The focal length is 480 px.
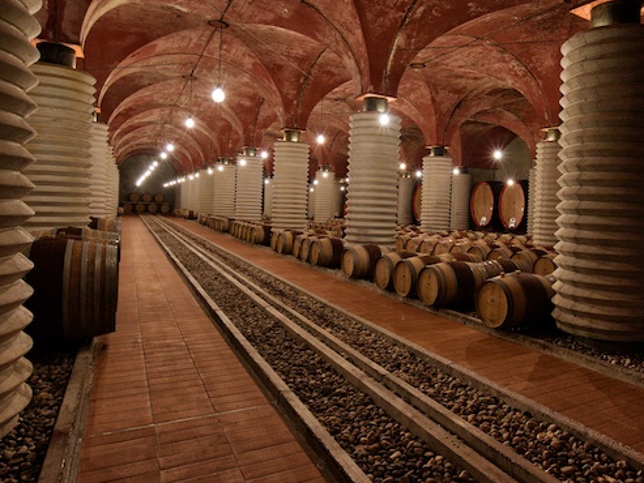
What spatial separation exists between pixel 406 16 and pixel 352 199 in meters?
4.33

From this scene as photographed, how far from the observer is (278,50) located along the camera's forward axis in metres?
15.6

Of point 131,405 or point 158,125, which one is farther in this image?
point 158,125

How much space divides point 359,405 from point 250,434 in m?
0.90

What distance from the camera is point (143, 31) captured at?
14.4 metres

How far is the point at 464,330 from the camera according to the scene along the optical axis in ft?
19.9

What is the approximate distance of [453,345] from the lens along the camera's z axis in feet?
17.7

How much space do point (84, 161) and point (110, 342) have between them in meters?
4.99

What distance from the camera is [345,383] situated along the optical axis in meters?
4.35

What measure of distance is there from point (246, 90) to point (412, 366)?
19.4 m

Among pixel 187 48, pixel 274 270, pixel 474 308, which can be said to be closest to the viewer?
pixel 474 308

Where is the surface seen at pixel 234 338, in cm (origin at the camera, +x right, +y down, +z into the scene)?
(-91, 105, 552)

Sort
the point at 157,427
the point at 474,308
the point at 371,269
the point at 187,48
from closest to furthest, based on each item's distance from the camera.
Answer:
the point at 157,427, the point at 474,308, the point at 371,269, the point at 187,48

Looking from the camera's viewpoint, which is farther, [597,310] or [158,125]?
[158,125]

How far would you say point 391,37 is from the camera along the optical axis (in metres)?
10.7

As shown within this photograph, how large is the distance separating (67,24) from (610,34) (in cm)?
865

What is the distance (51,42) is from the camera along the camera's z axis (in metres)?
8.83

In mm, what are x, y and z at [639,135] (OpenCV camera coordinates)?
(3500, -1170, 4784)

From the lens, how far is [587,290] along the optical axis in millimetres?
5095

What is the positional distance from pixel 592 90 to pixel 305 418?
181 inches

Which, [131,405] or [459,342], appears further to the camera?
[459,342]

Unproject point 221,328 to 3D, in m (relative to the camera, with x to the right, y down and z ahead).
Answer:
(-1.17, 1.04, 6.18)

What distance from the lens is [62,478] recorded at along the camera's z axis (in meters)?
2.84
